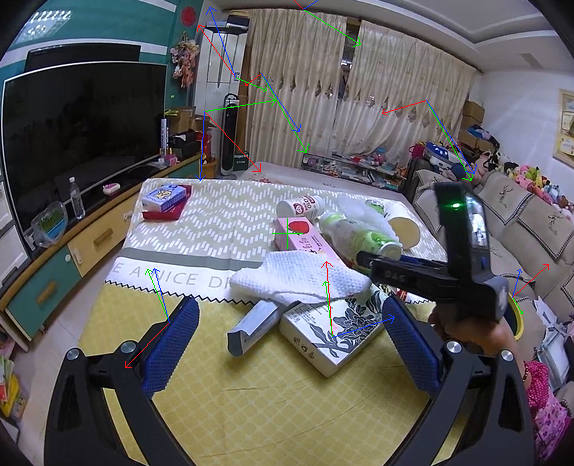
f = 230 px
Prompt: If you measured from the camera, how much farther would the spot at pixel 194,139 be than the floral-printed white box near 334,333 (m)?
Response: Approximately 1.71 m.

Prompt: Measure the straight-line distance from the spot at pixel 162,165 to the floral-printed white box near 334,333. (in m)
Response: Approximately 1.79 m.

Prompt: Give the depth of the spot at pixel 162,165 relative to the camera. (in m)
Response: Approximately 1.52 m.

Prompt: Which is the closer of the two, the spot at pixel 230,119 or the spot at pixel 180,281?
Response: The spot at pixel 180,281.

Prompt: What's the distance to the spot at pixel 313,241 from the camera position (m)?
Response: Approximately 0.30 m.

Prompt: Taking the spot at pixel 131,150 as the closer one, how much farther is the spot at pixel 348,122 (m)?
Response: Approximately 1.20 m.

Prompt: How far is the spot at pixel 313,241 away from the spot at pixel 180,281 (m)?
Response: Approximately 0.18 m.

